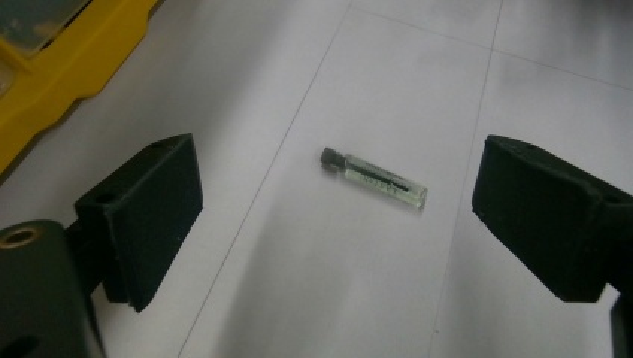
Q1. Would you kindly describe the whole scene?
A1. A small clear vial with a dark cap lies on a pale surface crossed by thin lines. Two black gripper fingers reach in from the left and right sides. Part of a yellow object is visible in the upper left corner.

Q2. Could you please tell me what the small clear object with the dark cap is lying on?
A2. It is lying on a pale, smooth surface marked with thin lines.

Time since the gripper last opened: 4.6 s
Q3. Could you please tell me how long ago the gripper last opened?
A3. 4.6 s

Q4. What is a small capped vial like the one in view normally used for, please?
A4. Holding a small amount of liquid

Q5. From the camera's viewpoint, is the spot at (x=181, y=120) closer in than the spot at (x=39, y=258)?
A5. Nope.

